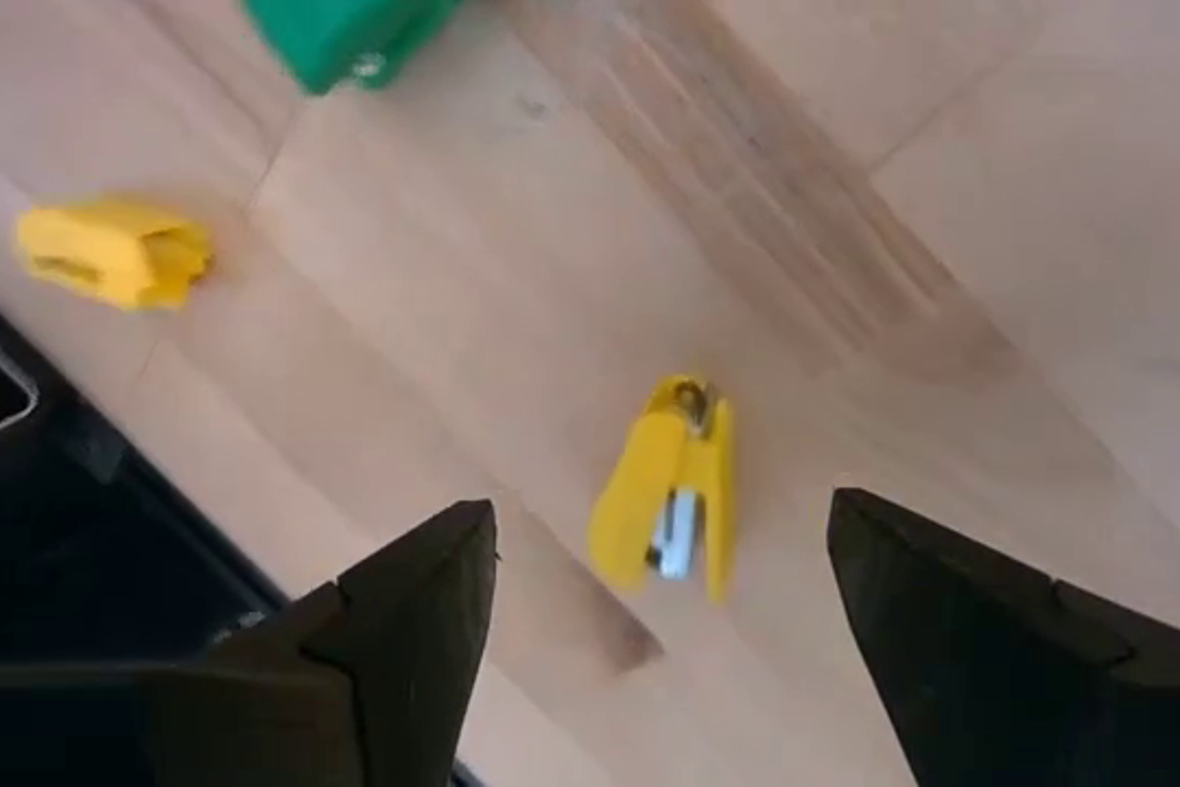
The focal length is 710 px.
If you convert top-origin pixel y to y-up coordinates using y' = height - y, which has the smaller y', the small yellow clip-like block at (116, 250) or the green block at (339, 40)?
[A] the small yellow clip-like block
[B] the green block
-> A
If the camera photo were rotated 360 degrees, which side of the green block at (339, 40) would the small yellow clip-like block at (116, 250) appear on: left or right?
[A] right
[B] left
-> B
Someone meant to say 'the right one' of the small yellow clip-like block at (116, 250) and the green block at (339, 40), as the camera sees them, but said 'the left one' by mistake. Which did they intend, the small yellow clip-like block at (116, 250) or the green block at (339, 40)?
[A] the green block
[B] the small yellow clip-like block
-> A
